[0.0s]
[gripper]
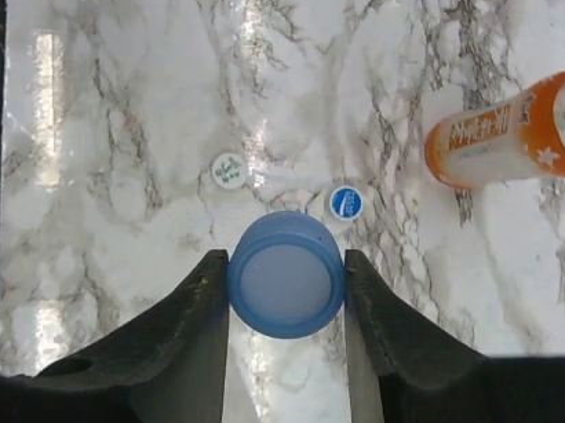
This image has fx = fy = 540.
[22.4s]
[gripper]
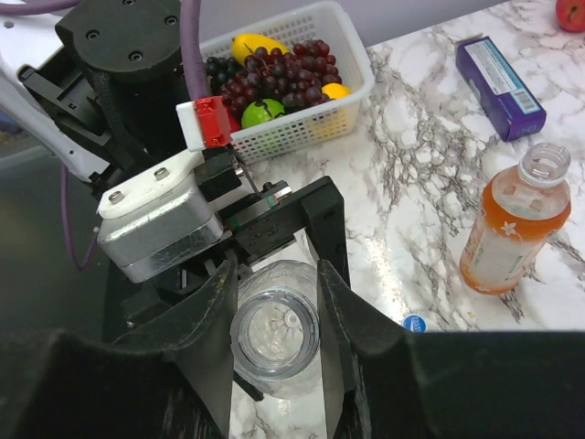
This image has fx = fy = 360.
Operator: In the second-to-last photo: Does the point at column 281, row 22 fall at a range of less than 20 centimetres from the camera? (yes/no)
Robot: no
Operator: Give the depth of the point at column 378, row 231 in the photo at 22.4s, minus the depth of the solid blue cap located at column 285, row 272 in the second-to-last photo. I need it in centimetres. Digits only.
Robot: 35
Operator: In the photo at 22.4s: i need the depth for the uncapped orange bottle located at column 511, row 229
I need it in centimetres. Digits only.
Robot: 28
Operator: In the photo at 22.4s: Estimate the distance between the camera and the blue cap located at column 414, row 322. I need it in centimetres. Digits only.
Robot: 41
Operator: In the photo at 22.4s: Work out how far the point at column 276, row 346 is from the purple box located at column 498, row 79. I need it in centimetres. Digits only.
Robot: 55
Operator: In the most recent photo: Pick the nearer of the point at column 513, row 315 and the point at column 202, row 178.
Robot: point at column 202, row 178
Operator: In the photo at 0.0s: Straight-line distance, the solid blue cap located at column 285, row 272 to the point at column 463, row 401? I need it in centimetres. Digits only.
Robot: 10
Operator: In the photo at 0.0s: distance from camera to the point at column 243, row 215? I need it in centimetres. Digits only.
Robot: 44
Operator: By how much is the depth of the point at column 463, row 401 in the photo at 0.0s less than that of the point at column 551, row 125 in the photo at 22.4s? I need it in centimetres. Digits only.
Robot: 46
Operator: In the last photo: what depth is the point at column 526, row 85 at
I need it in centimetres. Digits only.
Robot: 55
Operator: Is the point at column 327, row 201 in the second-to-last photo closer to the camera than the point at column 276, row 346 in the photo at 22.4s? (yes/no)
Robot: no
